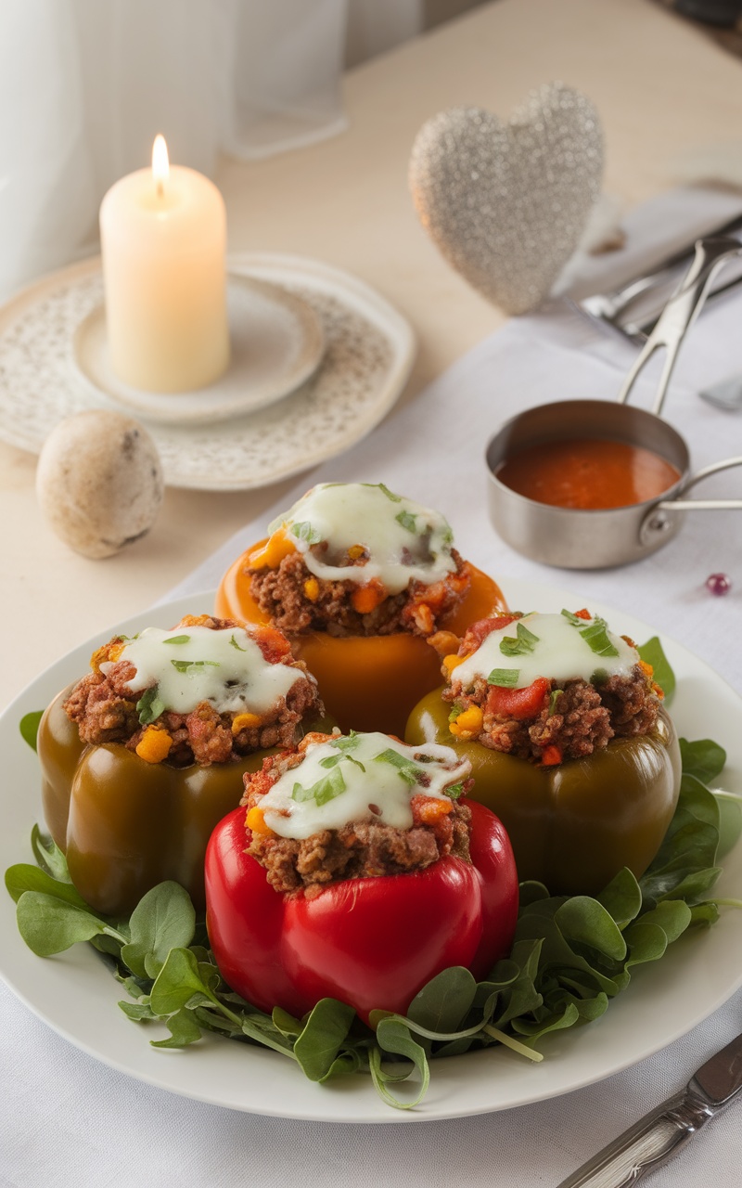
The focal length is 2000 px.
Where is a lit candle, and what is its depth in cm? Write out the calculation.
Location: (165, 277)
Opposite edges: (158, 136), (170, 391)
Size in the image = sqrt((170 - 158)^2 + (391 - 136)^2) = 255 px
Actual size: about 11.2 cm
Depth = focal length * actual size / size in the image = 2000 * 11.2 / 255 = 87.8 cm
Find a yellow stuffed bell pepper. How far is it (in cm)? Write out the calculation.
Location: (361, 597)
Opposite edges: (271, 527), (440, 661)
Size in the image = sqrt((440 - 271)^2 + (661 - 527)^2) = 216 px
Actual size: about 7.2 cm
Depth = focal length * actual size / size in the image = 2000 * 7.2 / 216 = 66.7 cm
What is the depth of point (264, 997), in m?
0.585
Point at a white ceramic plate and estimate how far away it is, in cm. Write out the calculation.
Location: (249, 372)
Opposite edges: (85, 386), (323, 336)
Size in the image = sqrt((323 - 85)^2 + (386 - 336)^2) = 243 px
Actual size: about 11.2 cm
Depth = focal length * actual size / size in the image = 2000 * 11.2 / 243 = 92.2 cm
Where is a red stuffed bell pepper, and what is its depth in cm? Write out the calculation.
Location: (357, 876)
Opposite edges: (208, 913), (507, 840)
Size in the image = sqrt((507 - 208)^2 + (913 - 840)^2) = 308 px
Actual size: about 8.8 cm
Depth = focal length * actual size / size in the image = 2000 * 8.8 / 308 = 57.1 cm
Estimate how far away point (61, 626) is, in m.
0.800
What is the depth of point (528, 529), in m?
0.808
